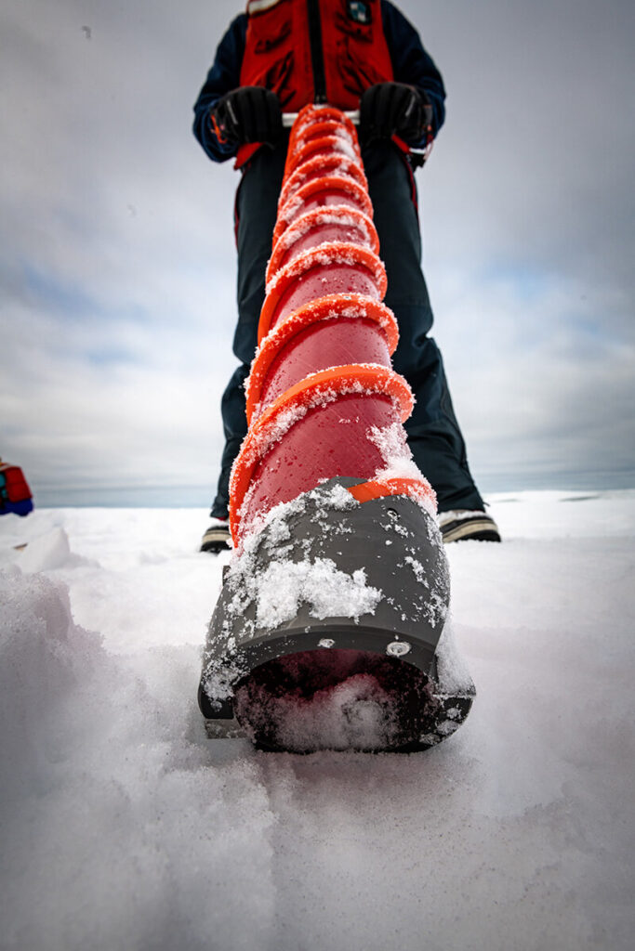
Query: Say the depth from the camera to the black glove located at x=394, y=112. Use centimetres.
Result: Approximately 107.3 cm.
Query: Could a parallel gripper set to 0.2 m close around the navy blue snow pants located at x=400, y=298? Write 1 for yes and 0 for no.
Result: 0
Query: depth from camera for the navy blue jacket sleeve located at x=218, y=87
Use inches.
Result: The navy blue jacket sleeve located at x=218, y=87 sits about 53.4 in away.
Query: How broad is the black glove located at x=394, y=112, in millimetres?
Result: Probably around 110 mm.
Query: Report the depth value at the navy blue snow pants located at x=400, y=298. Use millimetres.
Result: Somewhere near 1168 mm.
